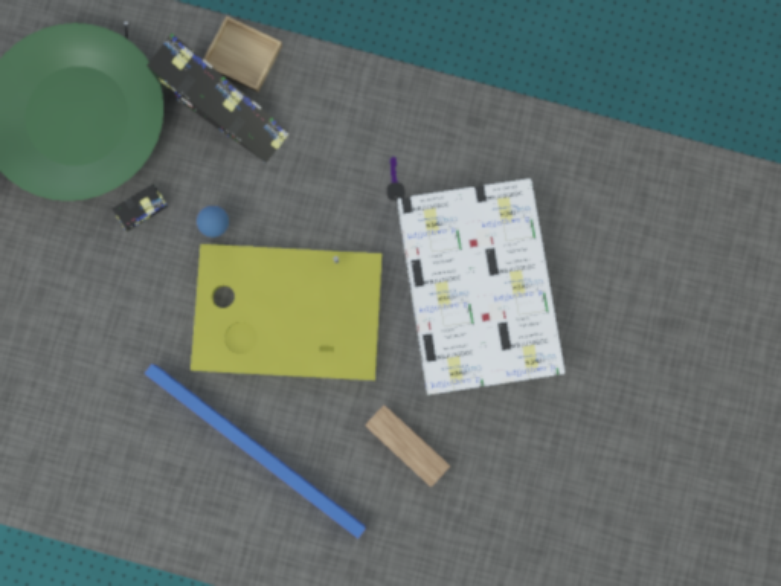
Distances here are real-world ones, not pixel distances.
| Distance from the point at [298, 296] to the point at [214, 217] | 4.9 in |
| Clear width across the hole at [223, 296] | 1.0 in |
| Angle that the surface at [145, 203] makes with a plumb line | 89° |
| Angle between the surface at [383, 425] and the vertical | 90° |
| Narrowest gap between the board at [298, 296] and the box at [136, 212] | 2.3 in |
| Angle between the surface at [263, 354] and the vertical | 89° |
